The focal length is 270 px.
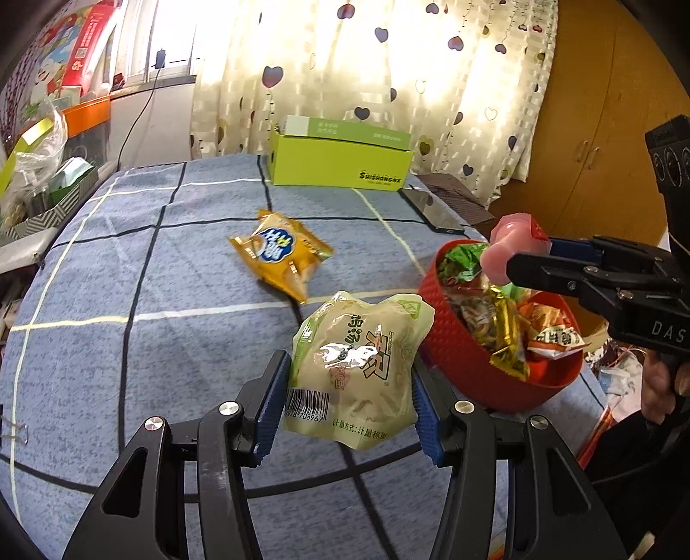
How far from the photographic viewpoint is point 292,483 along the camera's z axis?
13.5cm

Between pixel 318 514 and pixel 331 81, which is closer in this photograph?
pixel 318 514

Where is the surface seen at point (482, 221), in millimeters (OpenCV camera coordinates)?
(442, -216, 740)

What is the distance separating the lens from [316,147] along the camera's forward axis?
0.412 meters

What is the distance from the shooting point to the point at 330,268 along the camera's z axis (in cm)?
29.7

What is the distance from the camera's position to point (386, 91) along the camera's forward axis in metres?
0.622

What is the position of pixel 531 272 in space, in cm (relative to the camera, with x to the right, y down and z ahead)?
(9.9, -0.9, 11.4)

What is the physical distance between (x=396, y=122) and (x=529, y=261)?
841 millimetres

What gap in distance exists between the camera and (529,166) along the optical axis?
81.4 cm

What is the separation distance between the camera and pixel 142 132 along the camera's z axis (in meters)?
0.509

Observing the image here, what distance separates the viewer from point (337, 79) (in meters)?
0.596

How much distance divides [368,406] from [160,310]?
214mm

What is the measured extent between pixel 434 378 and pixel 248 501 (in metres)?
0.140

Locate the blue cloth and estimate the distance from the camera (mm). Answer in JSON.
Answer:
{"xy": [130, 259], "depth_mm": 237}

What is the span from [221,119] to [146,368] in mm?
626

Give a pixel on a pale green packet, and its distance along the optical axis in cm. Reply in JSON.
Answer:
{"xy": [358, 366], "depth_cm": 9.6}

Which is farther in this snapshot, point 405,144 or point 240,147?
point 240,147

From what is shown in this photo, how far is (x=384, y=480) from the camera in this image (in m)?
0.146

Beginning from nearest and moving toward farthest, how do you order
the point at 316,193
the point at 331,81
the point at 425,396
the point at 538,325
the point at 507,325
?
the point at 425,396 < the point at 507,325 < the point at 538,325 < the point at 316,193 < the point at 331,81
